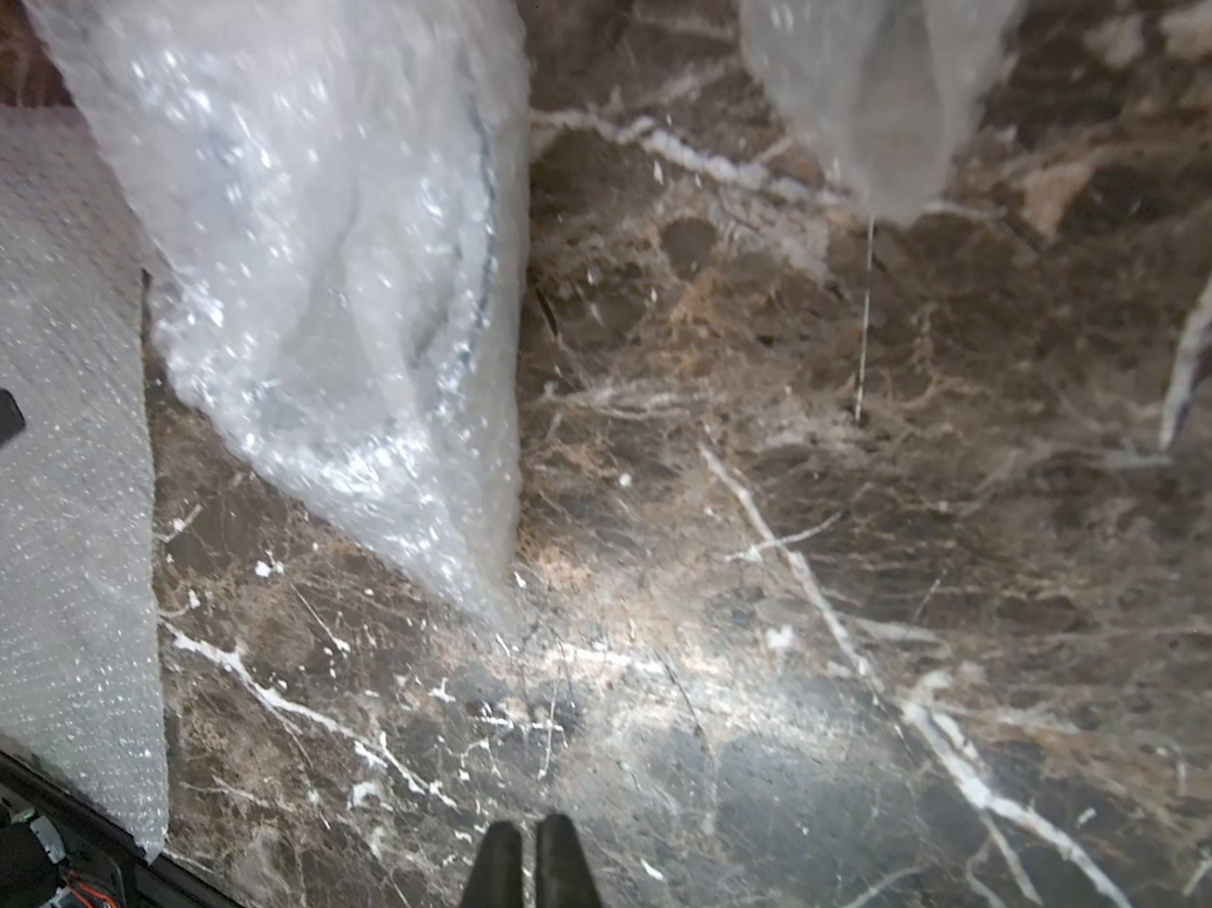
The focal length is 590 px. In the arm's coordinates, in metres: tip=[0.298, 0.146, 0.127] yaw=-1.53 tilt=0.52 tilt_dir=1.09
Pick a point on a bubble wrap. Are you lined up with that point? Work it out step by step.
Bubble wrap: at (2, 232)
Spot straight below the gripper: (687, 605)
Gap right in the picture ≈ -0.395 m
Gap up in the picture ≈ 0.145 m
Picture right, in the arm's axes = (cos(yaw), sin(yaw)) = (cos(-1.53), sin(-1.53)) = (0.041, -0.999)
Picture up, in the arm's axes = (-sin(yaw), cos(yaw)) = (0.999, 0.041)
Move = gap right × picture right + gap up × picture up = -0.395 × (0.041, -0.999) + 0.145 × (0.999, 0.041) = (0.129, 0.401) m
New position = tip + move = (0.298, 0.146) + (0.129, 0.401) = (0.427, 0.547) m
Distance to move = √(0.129² + 0.401²) = 0.421 m
Lined up (within 0.02 m)? 0.421 ≥ 0.02, so no
